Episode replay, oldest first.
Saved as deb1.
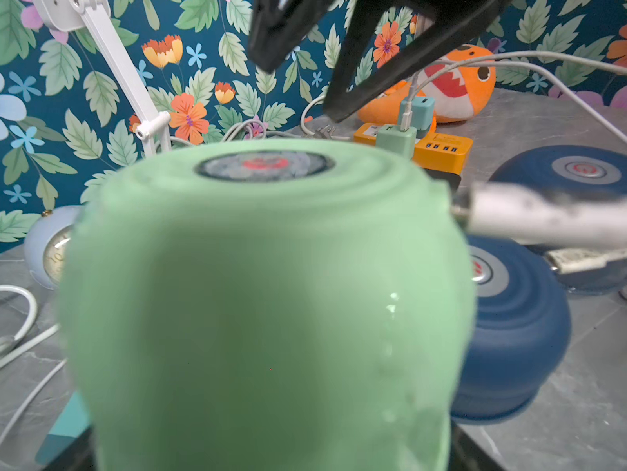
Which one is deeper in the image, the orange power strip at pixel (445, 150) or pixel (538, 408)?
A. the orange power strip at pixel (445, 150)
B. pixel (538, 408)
A
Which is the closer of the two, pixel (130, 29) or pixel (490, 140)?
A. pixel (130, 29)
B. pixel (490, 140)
A
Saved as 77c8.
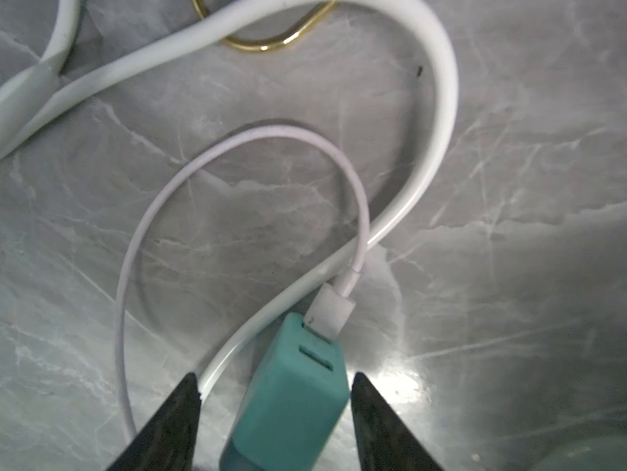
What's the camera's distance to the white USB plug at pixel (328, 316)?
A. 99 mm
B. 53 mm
A
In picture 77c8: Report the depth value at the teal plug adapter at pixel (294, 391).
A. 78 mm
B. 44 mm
A
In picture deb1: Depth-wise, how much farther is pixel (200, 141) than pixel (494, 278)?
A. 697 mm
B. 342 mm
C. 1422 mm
B
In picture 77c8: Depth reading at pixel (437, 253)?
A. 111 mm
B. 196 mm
A
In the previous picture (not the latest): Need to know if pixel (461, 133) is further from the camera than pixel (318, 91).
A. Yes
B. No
B
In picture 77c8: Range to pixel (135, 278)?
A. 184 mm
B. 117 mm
B
